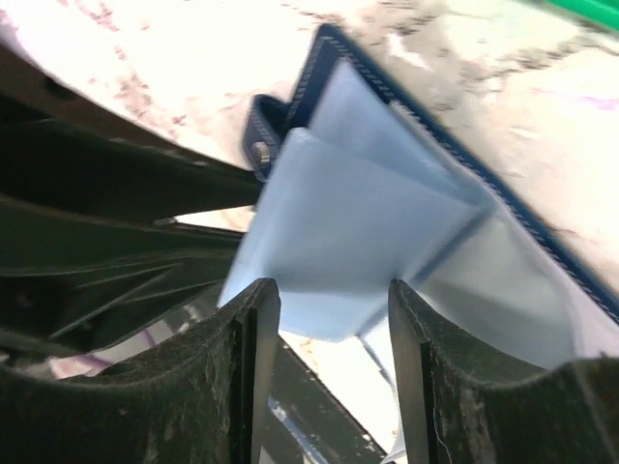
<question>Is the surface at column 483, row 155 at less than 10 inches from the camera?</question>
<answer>yes</answer>
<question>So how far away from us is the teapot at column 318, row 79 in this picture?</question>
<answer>I can't find the teapot in this picture.</answer>
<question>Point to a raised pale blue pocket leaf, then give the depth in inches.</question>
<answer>column 351, row 222, 5 inches</answer>
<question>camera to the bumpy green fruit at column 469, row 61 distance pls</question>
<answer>I can't spot any bumpy green fruit.</answer>
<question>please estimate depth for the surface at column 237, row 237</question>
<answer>6 inches</answer>
